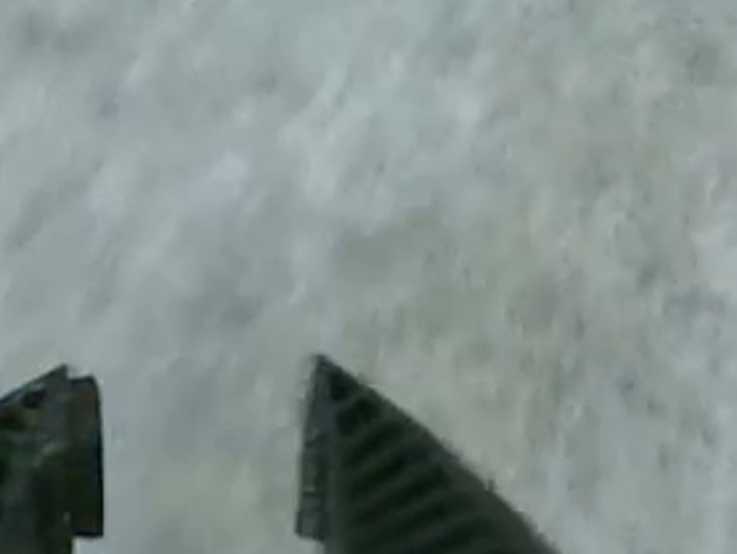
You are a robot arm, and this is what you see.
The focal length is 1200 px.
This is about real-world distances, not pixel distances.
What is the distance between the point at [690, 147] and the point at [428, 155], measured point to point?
4.7 cm
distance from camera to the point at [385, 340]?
18.2 cm
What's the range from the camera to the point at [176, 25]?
16.9 cm
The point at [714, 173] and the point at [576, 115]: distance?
2.7 cm
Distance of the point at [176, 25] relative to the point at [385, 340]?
5.6 cm
